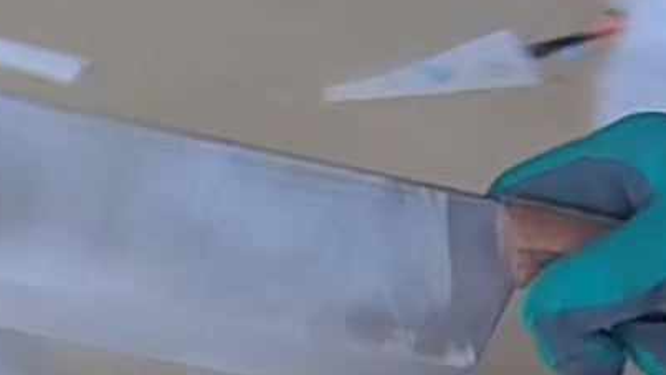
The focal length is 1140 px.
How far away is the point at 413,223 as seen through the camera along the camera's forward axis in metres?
0.420

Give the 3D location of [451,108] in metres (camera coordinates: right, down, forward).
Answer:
(0.202, -0.136, 1.975)

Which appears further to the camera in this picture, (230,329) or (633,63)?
(633,63)

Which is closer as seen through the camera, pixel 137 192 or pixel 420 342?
pixel 137 192

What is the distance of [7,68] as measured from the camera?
6.474 ft

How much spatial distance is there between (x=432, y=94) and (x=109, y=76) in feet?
1.929

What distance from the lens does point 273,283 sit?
43.5cm

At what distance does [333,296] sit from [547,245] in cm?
8.3

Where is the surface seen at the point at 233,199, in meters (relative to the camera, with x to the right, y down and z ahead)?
(-0.036, 0.004, 0.412)

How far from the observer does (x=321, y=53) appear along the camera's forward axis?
7.372ft

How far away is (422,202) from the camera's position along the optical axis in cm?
41.4

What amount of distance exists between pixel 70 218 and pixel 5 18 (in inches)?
74.72

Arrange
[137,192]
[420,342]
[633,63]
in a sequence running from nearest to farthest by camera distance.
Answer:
[137,192], [420,342], [633,63]

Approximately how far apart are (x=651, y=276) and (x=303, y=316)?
0.129 meters

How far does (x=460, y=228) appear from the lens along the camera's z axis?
1.400 feet

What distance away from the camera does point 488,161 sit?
1978 mm

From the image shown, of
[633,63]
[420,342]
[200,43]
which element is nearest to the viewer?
[420,342]

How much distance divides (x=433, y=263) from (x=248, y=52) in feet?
6.001

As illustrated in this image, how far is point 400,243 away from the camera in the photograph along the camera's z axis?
0.426 metres

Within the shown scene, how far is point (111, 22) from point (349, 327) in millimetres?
1825

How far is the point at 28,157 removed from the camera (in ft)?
1.299

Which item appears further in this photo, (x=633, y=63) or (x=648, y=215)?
(x=633, y=63)

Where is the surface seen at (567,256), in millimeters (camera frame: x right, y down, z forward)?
(84, 25, 417)
